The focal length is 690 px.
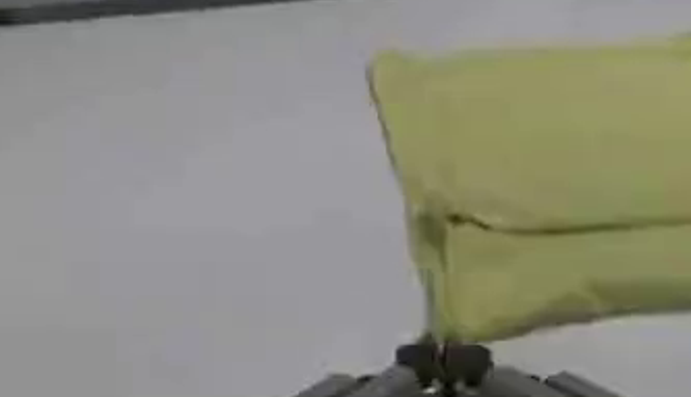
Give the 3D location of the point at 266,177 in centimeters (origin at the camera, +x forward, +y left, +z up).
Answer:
(40.3, 4.5, 1.2)

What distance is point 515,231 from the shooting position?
0.34 m

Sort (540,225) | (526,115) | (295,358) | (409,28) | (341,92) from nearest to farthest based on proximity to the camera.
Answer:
(295,358) → (540,225) → (526,115) → (341,92) → (409,28)

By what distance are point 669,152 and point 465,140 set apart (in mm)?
120

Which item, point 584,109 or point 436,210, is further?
point 584,109

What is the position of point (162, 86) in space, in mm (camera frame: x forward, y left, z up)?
(530, 137, 85)

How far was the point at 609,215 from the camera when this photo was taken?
339 mm

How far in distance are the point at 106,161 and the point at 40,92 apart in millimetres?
141

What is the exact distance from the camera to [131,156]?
0.44 meters

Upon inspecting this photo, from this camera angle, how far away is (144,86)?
0.53 m

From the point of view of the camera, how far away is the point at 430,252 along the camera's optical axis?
1.070 ft

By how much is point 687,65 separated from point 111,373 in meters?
0.44

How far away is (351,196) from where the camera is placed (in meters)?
0.38

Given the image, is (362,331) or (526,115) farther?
(526,115)

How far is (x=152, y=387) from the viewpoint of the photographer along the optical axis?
0.27 m

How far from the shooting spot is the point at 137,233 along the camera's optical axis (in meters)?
0.36

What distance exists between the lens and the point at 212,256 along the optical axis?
0.34 metres

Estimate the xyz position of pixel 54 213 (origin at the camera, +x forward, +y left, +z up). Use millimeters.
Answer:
(388, 158, -8)

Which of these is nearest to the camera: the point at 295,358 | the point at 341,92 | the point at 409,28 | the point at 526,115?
the point at 295,358

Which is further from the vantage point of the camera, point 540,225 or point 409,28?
point 409,28

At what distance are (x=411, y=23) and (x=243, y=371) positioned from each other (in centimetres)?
41.7

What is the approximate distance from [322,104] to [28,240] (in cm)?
20.6

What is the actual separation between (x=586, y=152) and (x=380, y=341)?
191mm
